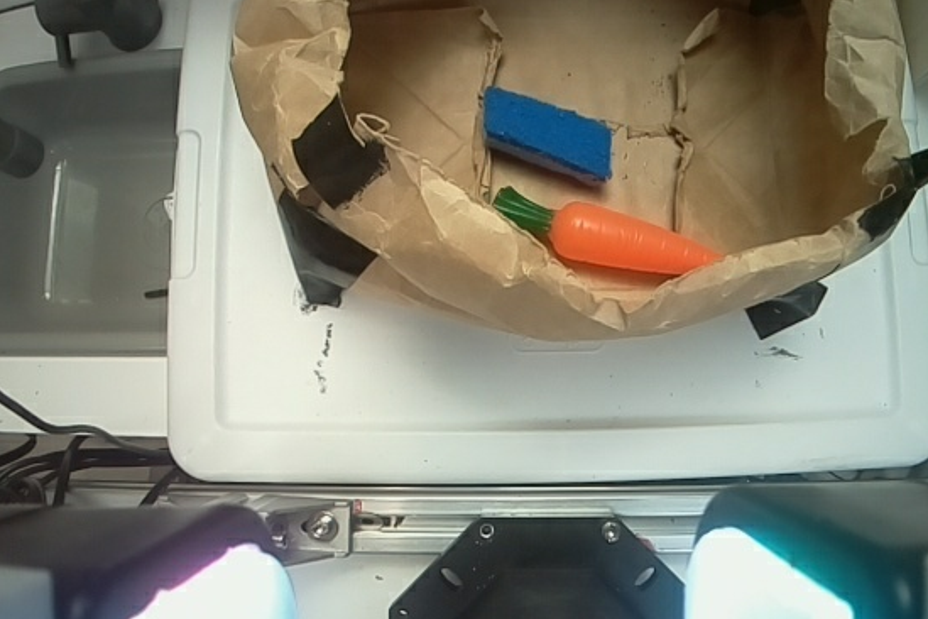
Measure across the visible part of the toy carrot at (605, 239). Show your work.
Real span ≈ 2.8 cm
Opposite edges: (600, 266), (611, 210)
Span in the image = √((611 − 600)² + (266 − 210)²) = 57 px
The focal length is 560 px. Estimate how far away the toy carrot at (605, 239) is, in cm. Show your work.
Depth = focal length × real span ÷ span in the image = 560 × 2.8 ÷ 57 = 27.5 cm
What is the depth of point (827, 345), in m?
0.28
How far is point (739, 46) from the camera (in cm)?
28.7
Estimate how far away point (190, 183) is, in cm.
29.8
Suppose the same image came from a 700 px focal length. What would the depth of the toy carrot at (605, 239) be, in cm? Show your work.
Depth = focal length × real span ÷ span in the image = 700 × 2.8 ÷ 57 = 34.4 cm
